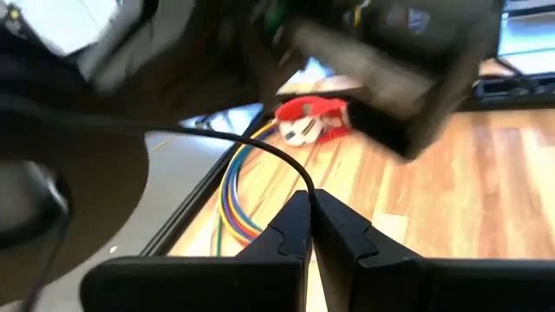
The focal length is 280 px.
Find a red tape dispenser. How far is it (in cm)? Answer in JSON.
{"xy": [310, 116], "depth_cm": 48.4}
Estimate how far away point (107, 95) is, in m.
0.092
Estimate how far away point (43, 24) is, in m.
3.100
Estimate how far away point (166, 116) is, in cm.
10.9
